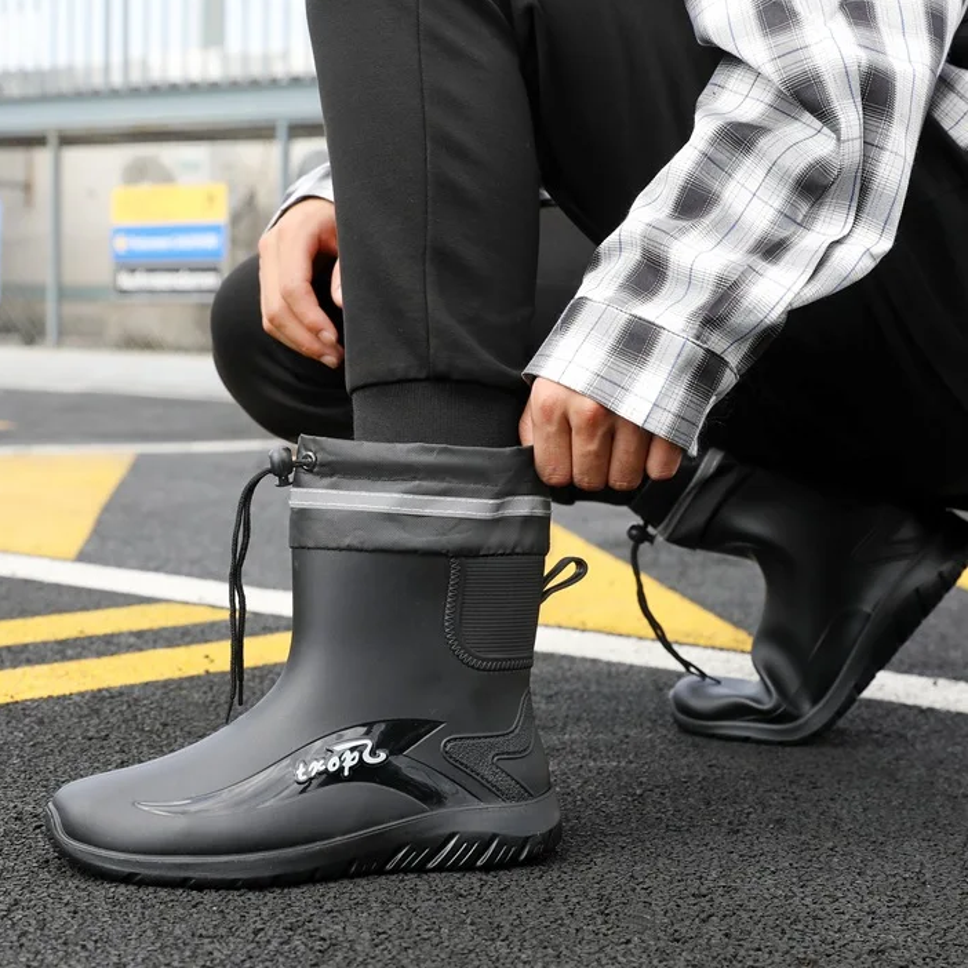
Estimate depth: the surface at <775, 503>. 1.466 m
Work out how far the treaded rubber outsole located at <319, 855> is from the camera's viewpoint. 1.130 m
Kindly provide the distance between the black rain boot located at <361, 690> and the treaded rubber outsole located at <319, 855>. 0.097 m
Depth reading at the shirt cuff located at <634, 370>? 1.126 m
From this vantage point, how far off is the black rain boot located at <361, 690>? 1.163 m
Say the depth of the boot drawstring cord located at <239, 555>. 1.215 m
